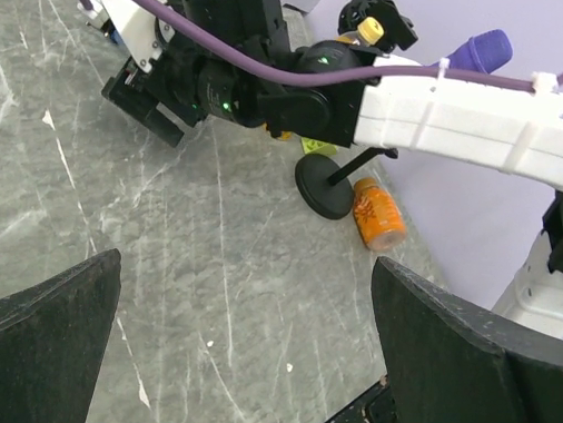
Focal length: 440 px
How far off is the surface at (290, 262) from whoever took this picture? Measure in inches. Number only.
23.0
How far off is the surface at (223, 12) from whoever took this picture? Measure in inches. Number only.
12.4
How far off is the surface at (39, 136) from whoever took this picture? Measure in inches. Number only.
17.3
